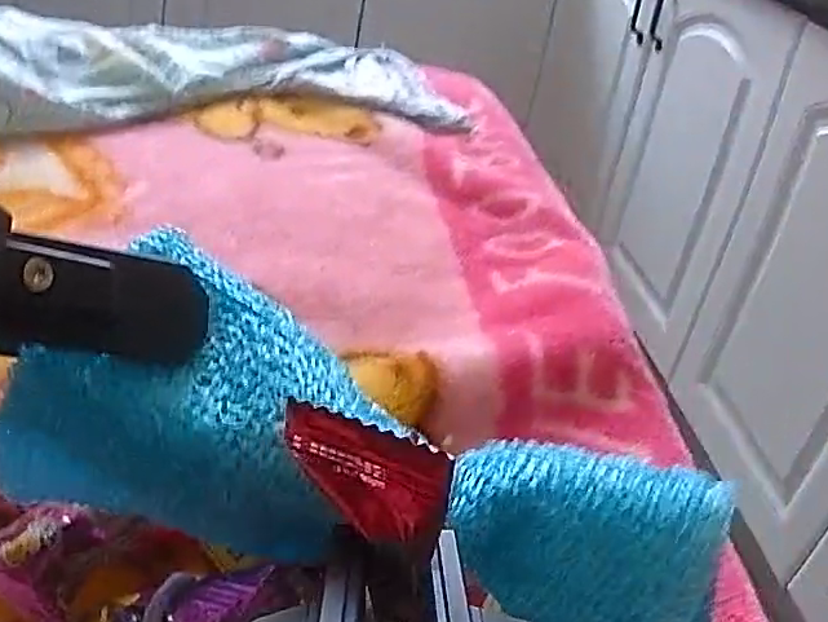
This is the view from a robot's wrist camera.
A hand reaching in from which edge of the photo is more likely to knock the blue cloth seen at (589, 545), right or left?
A) left
B) right
Answer: B
Which way should the camera pan to bring the blue cloth seen at (589, 545) to the centre of the view, left or right?
A) right
B) left
Answer: A
